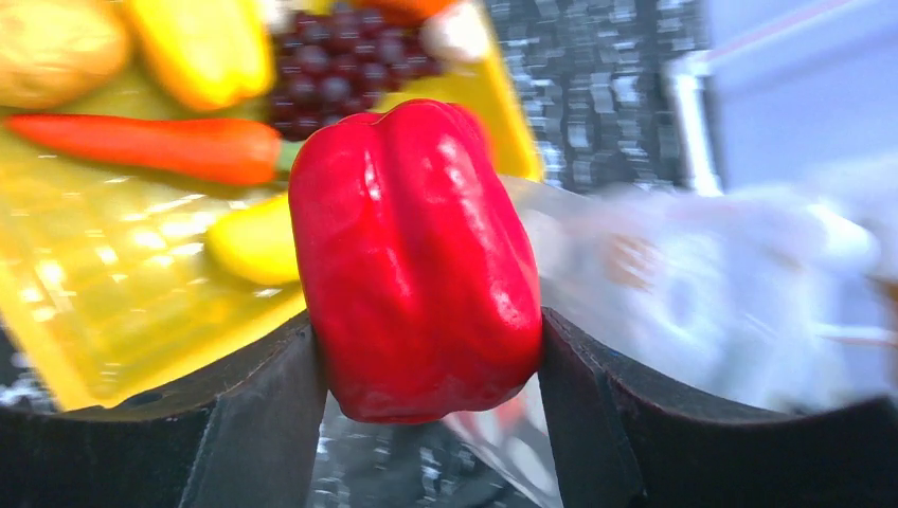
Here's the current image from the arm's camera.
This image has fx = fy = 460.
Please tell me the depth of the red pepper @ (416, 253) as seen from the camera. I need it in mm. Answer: 111 mm, roughly.
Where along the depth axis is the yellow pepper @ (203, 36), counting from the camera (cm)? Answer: 26.2 cm, roughly.
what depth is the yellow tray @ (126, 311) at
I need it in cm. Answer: Looks like 28.5 cm.
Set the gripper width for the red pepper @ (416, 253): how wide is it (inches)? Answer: About 2.3 in, judging by the image.
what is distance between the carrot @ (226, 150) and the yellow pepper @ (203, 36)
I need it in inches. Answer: About 2.6 in, straight-line.
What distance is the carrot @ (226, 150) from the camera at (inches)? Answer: About 11.0 in from the camera.
